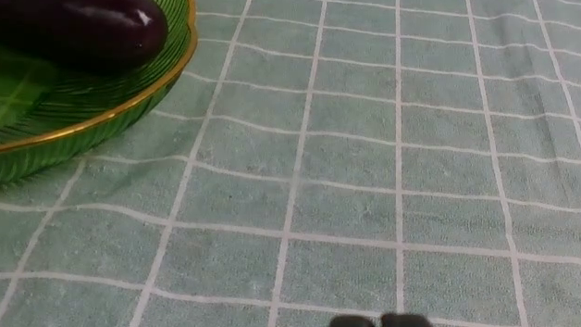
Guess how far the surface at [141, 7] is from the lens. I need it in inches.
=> around 16.4 in
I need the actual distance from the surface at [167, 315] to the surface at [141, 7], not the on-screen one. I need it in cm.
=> around 17.0 cm
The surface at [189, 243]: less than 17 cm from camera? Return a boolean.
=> false
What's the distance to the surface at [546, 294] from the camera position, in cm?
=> around 33.1 cm
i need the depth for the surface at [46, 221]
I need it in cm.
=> around 34.8 cm
